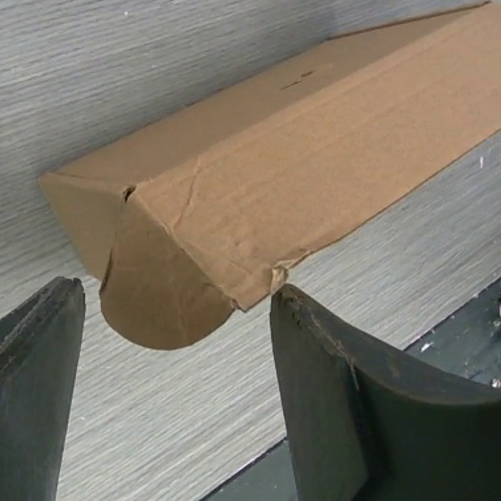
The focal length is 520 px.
[request] My fingers vs the cardboard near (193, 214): how far apart, left to right (m)? Number only. Use signs: + is right.
[reply] 0.005
[request] Give the along-axis distance from the fingertip plane to the cardboard. Report lengths in m. Number only.
[reply] 0.009
